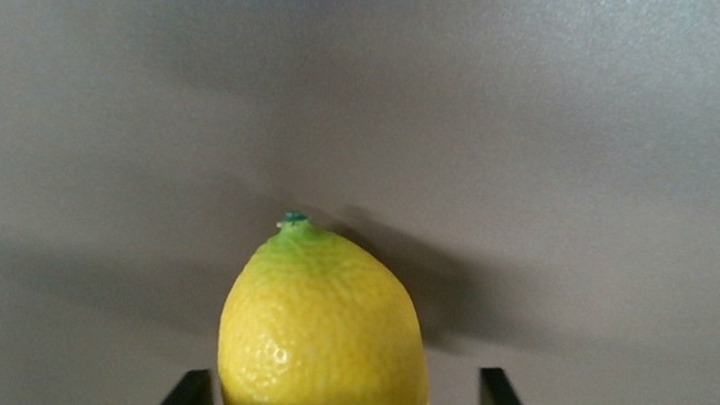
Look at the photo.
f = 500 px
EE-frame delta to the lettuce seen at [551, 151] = Lettuce not found.
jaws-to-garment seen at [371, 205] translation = Not found.
